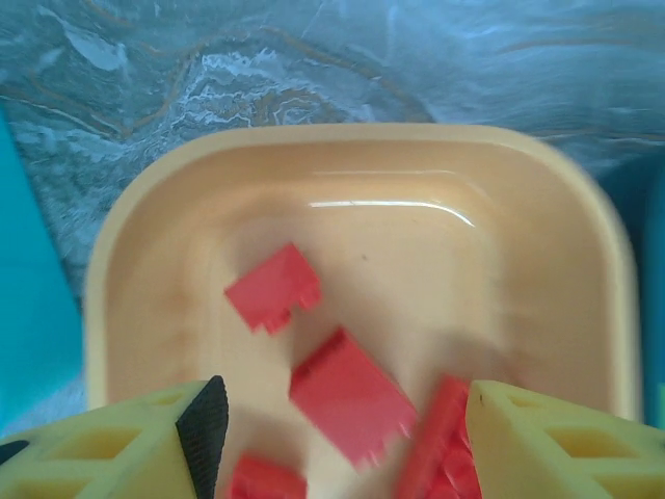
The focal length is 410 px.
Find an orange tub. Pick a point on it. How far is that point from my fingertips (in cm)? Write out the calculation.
Where the fingertips would meet: pixel (343, 403), depth ≈ 9.3 cm
Orange tub: pixel (364, 156), depth ≈ 14.2 cm
Forward = object depth - fingertip depth = 14.2 - 9.3 = 4.9 cm
Right of the fingertips ≈ 0.8 cm
Down from the fingertips ≈ -6.8 cm
Distance = √(forward² + right² + down²) = √(4.9² + 0.8² + (-6.8)²) = 8.4 cm
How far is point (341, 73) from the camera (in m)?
0.186
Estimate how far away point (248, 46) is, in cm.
18.3
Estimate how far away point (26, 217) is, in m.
0.165
